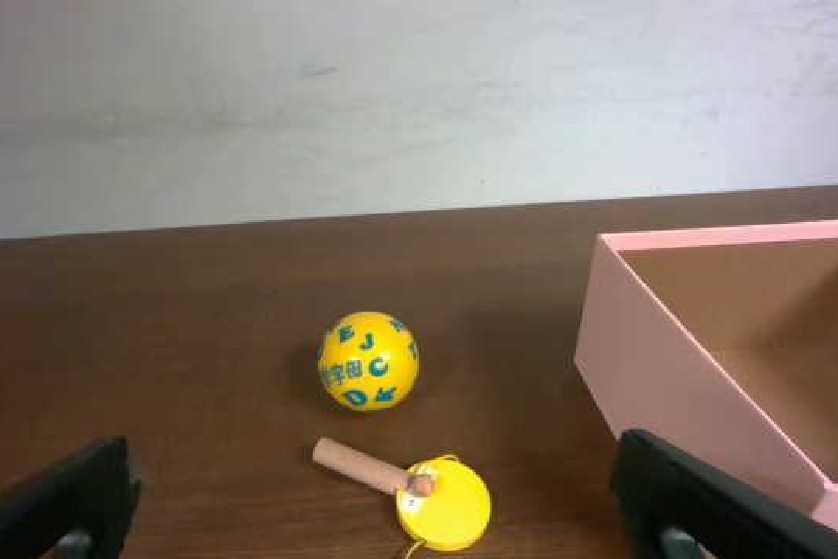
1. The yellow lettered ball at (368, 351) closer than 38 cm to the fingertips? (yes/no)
yes
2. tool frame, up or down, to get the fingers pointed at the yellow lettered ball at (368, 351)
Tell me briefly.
The gripper should go down.
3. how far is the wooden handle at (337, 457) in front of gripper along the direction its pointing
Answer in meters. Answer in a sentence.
The forward distance from the fingertips along the approach axis to the wooden handle at (337, 457) is 0.143 m.
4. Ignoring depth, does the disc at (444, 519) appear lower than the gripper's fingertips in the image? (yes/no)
Yes.
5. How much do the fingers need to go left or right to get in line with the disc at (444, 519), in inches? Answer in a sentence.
Lining my fingers up with the disc at (444, 519) takes a sideways move of 1.3 in right.
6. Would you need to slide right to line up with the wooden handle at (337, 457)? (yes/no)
no
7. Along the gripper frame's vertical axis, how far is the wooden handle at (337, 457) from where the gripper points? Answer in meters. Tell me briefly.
Go 0.144 m down.
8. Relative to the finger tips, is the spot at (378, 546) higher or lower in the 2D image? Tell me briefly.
The spot at (378, 546) is lower in the 2D image.
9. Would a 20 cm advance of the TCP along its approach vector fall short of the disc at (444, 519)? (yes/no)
no
